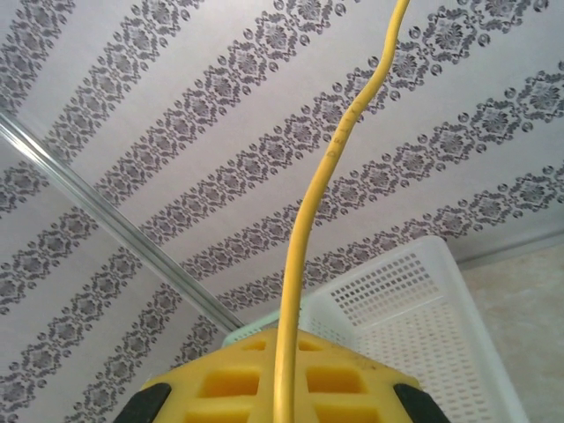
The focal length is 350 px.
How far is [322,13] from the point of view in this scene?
0.45 m

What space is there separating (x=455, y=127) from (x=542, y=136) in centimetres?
11.0

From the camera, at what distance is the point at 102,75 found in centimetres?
60.3

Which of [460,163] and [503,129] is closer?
[503,129]

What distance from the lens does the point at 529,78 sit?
0.43 meters

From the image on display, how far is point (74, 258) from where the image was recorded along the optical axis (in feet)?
2.41

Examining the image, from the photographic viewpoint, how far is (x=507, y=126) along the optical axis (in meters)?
0.47

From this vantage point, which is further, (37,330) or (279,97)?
(37,330)

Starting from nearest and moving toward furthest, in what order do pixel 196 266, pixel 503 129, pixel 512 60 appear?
pixel 512 60 < pixel 503 129 < pixel 196 266

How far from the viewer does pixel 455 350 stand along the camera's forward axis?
480 millimetres

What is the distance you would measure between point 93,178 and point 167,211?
0.604 feet

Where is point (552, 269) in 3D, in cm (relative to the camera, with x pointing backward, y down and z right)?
(-47.9, 7.5, 37.8)

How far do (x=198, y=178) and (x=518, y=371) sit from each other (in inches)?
23.10

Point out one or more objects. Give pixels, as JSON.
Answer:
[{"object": "thin yellow cable", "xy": [304, 229]}]

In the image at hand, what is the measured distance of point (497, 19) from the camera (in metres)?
0.40

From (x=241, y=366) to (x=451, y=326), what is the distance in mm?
528

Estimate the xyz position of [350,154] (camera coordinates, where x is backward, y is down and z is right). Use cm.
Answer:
(-56.0, -9.8, 11.0)

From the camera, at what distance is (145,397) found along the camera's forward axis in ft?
0.20
